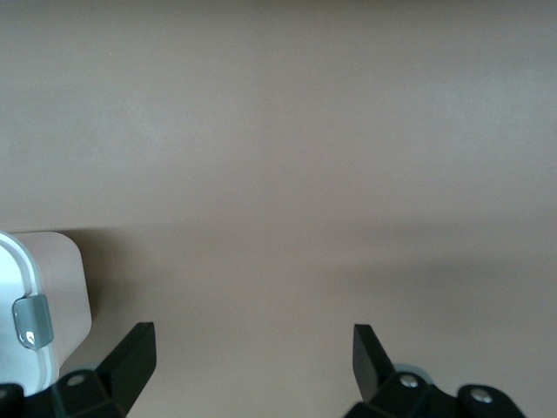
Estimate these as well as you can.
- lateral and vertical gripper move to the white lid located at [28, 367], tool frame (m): left 0.31; down 0.17
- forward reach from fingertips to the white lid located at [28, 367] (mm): 243
